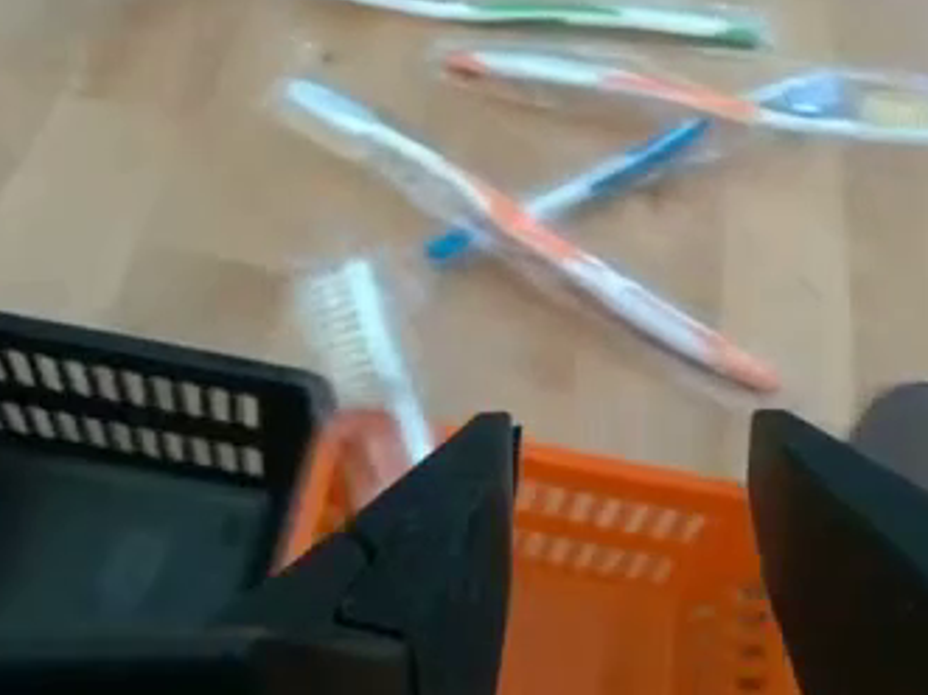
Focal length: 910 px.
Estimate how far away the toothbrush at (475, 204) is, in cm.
31.2
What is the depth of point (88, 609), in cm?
22.6
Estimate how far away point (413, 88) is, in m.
0.33
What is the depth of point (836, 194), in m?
0.34
